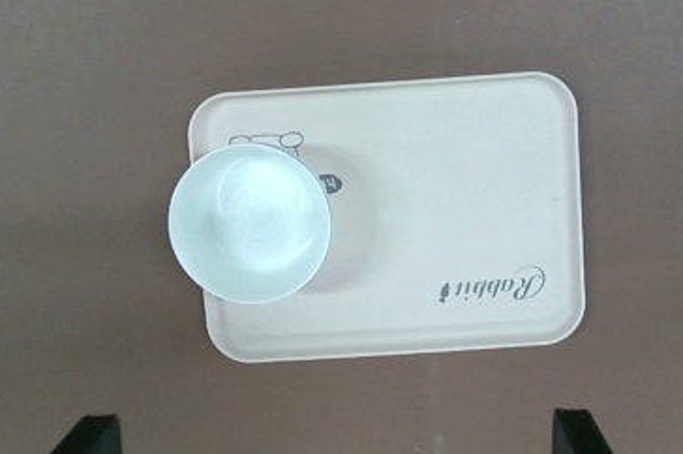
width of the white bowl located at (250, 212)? 117 millimetres
